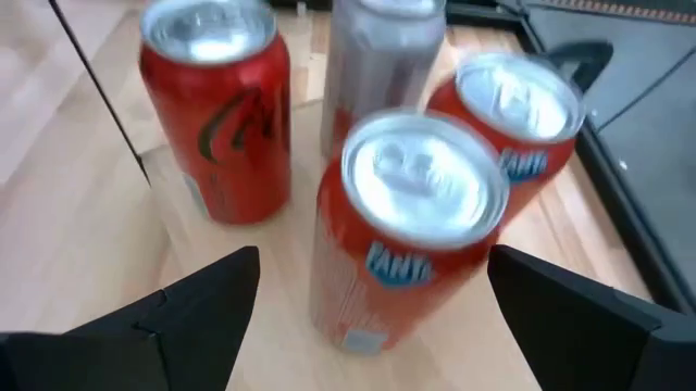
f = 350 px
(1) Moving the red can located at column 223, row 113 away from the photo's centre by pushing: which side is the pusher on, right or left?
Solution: right
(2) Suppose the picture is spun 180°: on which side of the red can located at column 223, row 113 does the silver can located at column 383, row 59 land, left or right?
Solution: left
